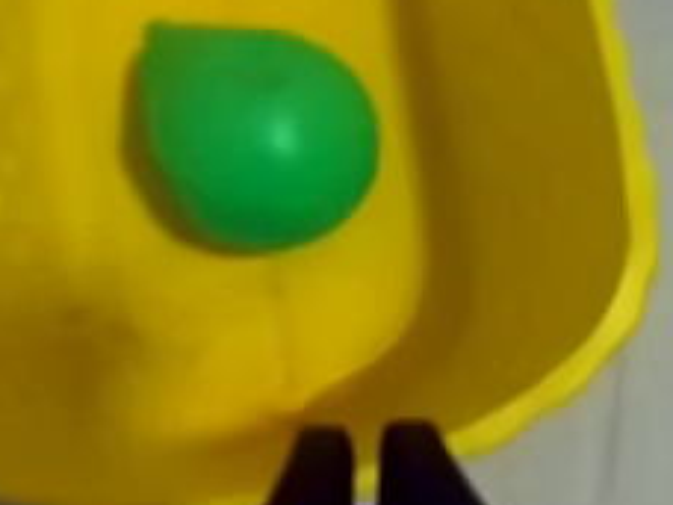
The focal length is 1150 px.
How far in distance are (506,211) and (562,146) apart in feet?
0.15

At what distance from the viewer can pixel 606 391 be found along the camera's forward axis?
36.9 centimetres

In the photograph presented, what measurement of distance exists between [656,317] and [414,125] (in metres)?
0.10

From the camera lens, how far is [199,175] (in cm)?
32.7

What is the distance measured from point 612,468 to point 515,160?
0.11 meters

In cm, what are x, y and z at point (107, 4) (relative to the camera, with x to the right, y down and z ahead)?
(-8.0, -8.6, 38.7)

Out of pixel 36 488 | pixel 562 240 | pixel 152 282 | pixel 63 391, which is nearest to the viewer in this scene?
pixel 36 488

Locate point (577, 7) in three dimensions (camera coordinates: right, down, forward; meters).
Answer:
(0.060, -0.061, 0.277)

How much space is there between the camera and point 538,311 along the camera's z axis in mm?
294

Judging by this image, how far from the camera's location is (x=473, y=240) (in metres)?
0.36

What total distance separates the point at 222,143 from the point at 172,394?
8.7cm

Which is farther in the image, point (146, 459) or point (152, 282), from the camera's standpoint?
point (152, 282)

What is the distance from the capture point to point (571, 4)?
0.917 ft

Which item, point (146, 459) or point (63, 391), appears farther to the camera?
point (63, 391)

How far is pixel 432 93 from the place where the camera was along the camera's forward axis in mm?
378

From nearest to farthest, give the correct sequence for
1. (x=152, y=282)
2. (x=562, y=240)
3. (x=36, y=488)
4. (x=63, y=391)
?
(x=36, y=488), (x=562, y=240), (x=63, y=391), (x=152, y=282)

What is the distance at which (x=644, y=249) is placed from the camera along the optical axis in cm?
25.5

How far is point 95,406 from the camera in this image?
1.120 ft

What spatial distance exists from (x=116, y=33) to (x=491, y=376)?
187 millimetres

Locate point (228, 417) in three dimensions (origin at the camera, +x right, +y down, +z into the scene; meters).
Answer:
(-0.034, 0.052, 0.359)

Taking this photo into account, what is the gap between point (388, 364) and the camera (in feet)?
1.19

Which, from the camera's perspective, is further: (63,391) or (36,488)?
(63,391)

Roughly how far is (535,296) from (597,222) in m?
0.04
